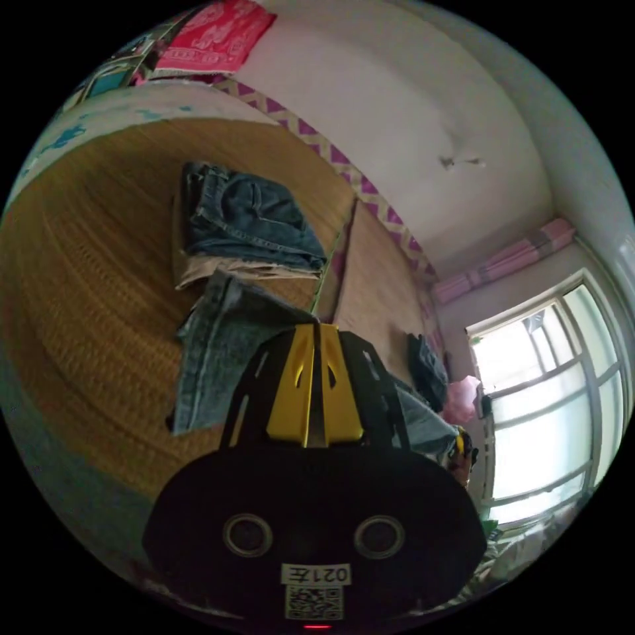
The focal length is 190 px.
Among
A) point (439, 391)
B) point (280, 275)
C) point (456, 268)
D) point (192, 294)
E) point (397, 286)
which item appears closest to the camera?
point (192, 294)

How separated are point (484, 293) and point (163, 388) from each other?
2.377m

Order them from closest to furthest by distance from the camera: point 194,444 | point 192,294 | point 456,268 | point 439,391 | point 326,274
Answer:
point 194,444 < point 192,294 < point 326,274 < point 439,391 < point 456,268

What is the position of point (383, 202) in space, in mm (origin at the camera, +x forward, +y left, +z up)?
(1537, -594, 1147)

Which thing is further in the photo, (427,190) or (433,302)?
(433,302)

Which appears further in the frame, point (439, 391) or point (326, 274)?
point (439, 391)

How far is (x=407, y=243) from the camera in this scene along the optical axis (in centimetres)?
180.0

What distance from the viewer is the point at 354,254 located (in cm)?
85.2

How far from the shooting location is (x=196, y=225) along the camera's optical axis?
0.841 ft

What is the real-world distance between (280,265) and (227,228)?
16.2cm

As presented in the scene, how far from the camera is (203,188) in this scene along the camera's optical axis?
0.261 meters

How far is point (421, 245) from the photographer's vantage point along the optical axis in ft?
5.805

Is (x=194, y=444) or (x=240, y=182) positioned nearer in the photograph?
(x=194, y=444)

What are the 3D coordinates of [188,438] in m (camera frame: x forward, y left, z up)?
(0.210, 0.203, -0.177)

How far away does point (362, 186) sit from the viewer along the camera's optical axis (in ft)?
4.748

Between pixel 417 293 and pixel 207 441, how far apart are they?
1.717 meters

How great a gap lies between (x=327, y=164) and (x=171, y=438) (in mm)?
1889

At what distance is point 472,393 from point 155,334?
162.4 cm

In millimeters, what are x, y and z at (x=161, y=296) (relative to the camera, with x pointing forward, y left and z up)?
(248, 273, 44)

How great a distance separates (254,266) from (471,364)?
1937 mm

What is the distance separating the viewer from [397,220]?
164.3 centimetres

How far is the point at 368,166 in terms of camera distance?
1300 mm

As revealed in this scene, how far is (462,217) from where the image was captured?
1404mm
